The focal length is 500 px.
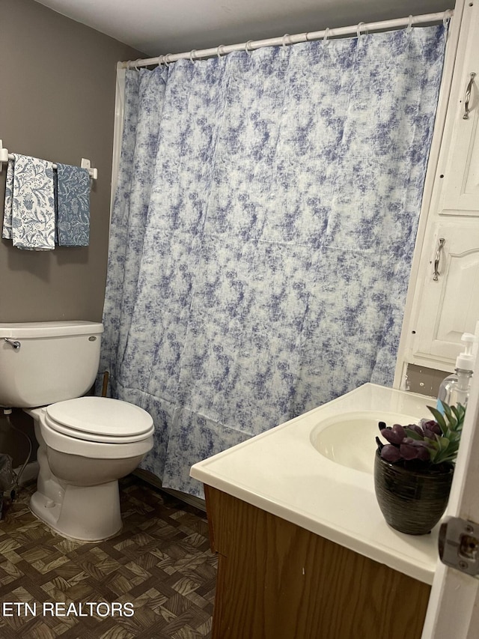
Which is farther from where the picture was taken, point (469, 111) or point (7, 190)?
point (7, 190)

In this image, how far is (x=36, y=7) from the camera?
214 centimetres

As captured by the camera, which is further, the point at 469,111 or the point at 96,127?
the point at 96,127

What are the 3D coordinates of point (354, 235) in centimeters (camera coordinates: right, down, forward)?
(44, -32, 192)

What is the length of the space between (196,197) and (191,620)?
1724 millimetres

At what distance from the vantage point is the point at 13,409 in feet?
7.84

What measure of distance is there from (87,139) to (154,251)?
0.63 m

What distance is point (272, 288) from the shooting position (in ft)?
6.98

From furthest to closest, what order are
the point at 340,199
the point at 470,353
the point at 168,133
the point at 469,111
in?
the point at 168,133 → the point at 340,199 → the point at 469,111 → the point at 470,353

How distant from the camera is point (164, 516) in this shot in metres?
2.38

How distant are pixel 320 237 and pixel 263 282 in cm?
32

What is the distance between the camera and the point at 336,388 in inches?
79.4

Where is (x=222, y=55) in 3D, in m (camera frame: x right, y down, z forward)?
(-0.07, -1.18, 2.25)

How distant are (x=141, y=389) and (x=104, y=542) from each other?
0.74 meters

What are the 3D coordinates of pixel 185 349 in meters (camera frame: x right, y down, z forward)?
(-0.25, 0.14, 2.37)

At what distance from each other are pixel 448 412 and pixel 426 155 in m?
1.21

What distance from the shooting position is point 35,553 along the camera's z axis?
2.00 m

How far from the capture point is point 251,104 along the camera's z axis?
215 centimetres

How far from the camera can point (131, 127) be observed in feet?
8.45

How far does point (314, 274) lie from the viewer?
79.2 inches

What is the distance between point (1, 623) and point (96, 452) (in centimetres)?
62

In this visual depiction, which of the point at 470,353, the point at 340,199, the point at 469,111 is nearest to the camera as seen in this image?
the point at 470,353

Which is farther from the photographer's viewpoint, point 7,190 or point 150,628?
point 7,190
